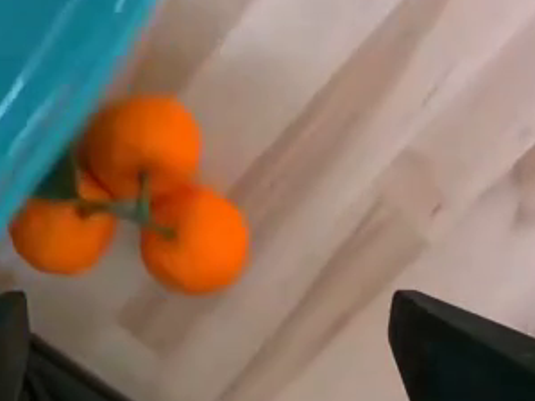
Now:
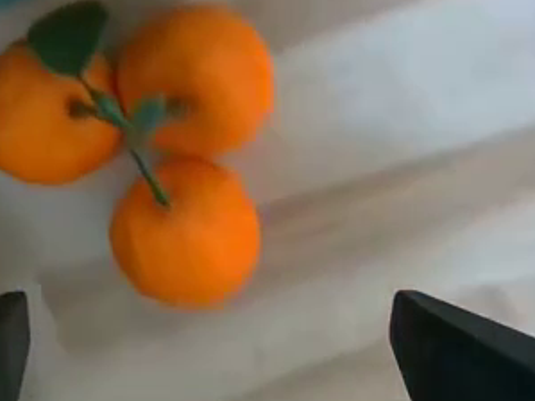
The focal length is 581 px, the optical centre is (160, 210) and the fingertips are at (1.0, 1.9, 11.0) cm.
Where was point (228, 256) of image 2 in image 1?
[229, 241]
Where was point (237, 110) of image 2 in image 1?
[181, 157]
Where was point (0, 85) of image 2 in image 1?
[31, 224]
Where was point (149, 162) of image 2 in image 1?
[145, 214]
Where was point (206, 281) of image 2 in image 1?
[224, 264]
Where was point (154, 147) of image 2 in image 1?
[143, 202]
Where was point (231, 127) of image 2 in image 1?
[184, 168]
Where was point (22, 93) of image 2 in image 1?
[47, 222]
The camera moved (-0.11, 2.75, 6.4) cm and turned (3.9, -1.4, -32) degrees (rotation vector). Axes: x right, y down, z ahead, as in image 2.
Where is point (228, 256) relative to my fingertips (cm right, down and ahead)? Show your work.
Match in image 1: (229, 241)
Lens distortion: small
Corrected for the turn = (229, 241) rotated by (-3.9, 1.4, 32) degrees = (205, 315)
Shift in y = 315 - 256 = 59 px
Pixels from centre = 315 - 210 = 105 px
Depth = (focal length · move down - pixels from centre · move ahead) / shift = (581 · 2.75 - 105 · 6.4) / 59 = (1597.75 - 672) / 59 = 925.75 / 59 = 15.7 cm
Right of the camera = (x - centre x) · depth / focal length = (228 - 160) · 15.7 / 581 = 1.8 cm
Down from the camera = (y - centre y) · depth / focal length = (256 - 210) · 15.7 / 581 = 1.2 cm
Offset = (right, down, depth) - fingertips = (1.8, 1.2, 15.7) - (1.0, 1.9, 11.0) = (0.8, -0.7, 4.7) cm
Between the fingers? no
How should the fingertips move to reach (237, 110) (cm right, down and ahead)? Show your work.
Match in image 1: (181, 157)
Lens distortion: small
Corrected for the turn = (181, 157) rotated by (-3.9, 1.4, 32) degrees = (209, 218)
Shift in y = 218 - 110 = 108 px
Pixels from centre = 218 - 210 = 8 px
Depth = (focal length · move down - pixels from centre · move ahead) / shift = (581 · 2.75 - 8 · 6.4) / 108 = (1597.75 - 51.2) / 108 = 1546.55 / 108 = 14.3 cm
Right of the camera = (x - centre x) · depth / focal length = (237 - 160) · 14.3 / 581 = 1.9 cm
Down from the camera = (y - centre y) · depth / focal length = (110 - 210) · 14.3 / 581 = -2.5 cm
Offset = (right, down, depth) - fingertips = (1.9, -2.5, 14.3) - (1.0, 1.9, 11.0) = (0.9, -4.4, 3.3) cm
Between the fingers? no
